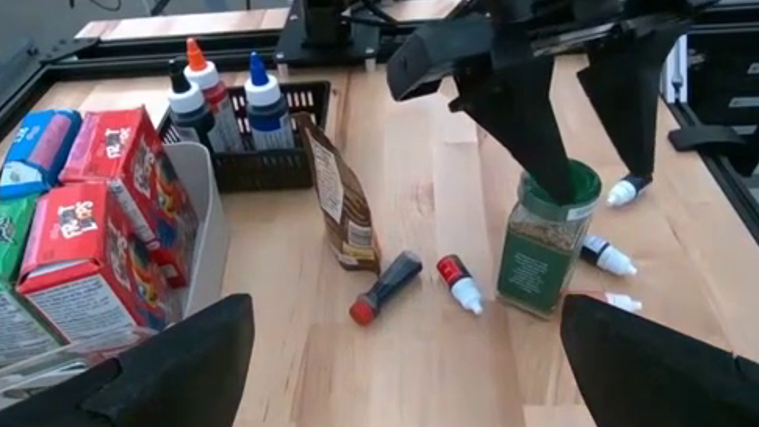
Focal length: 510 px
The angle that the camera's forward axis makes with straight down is 45°.
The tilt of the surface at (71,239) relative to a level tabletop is 6°.
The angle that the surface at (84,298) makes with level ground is 85°.
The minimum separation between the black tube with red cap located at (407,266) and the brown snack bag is 1 centimeter.
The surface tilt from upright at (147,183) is 2°.
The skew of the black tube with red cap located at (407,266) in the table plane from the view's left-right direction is 49°.
